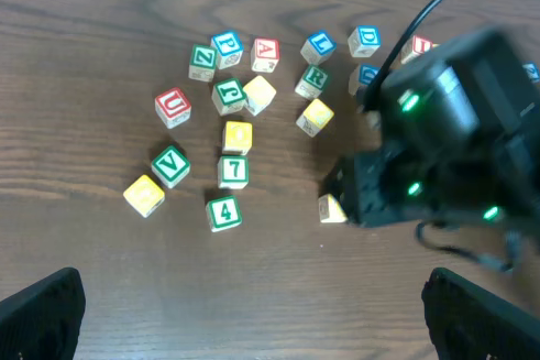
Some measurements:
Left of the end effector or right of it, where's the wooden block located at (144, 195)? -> left
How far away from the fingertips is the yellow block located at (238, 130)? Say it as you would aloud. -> thirty-two centimetres
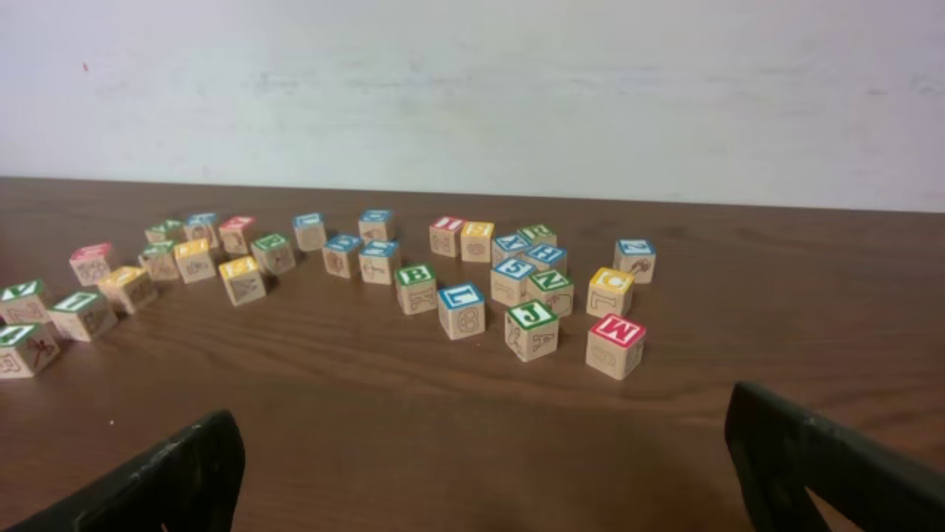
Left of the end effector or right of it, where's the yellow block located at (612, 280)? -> right
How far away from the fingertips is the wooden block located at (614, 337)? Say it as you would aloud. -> twenty-six centimetres
